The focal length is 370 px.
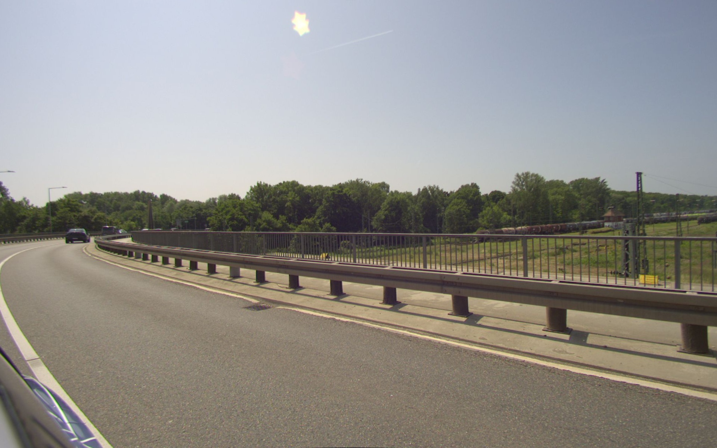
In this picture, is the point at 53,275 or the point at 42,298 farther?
the point at 53,275

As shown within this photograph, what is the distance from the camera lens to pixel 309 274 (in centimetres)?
738

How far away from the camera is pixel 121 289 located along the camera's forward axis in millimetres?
9347

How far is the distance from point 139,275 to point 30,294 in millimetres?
3462

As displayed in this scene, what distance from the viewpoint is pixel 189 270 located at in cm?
1188

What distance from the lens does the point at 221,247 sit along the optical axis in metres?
16.4

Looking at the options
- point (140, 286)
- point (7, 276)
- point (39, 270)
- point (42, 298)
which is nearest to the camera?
point (42, 298)

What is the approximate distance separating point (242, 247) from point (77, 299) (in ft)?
24.5

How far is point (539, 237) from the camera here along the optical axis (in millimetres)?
7330

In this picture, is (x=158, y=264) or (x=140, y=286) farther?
(x=158, y=264)

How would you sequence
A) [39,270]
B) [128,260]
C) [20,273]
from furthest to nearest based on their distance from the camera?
[128,260] > [39,270] > [20,273]

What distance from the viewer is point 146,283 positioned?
10.5 metres

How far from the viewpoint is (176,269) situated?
1265 centimetres

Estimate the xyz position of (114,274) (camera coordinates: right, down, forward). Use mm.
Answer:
(-8095, 1701, 12618)

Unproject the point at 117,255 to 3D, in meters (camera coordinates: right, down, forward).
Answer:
(-12.44, 1.67, 19.70)

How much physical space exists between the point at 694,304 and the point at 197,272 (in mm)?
11463

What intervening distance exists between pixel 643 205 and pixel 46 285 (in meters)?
59.7

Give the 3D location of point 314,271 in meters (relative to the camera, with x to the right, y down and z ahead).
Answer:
(-0.75, 0.94, 7.31)

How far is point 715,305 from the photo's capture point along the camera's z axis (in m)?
3.61

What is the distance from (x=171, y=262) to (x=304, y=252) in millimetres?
6500

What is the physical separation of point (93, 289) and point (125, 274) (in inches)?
140

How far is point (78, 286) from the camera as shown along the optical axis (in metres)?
9.85

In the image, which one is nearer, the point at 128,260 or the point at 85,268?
the point at 85,268
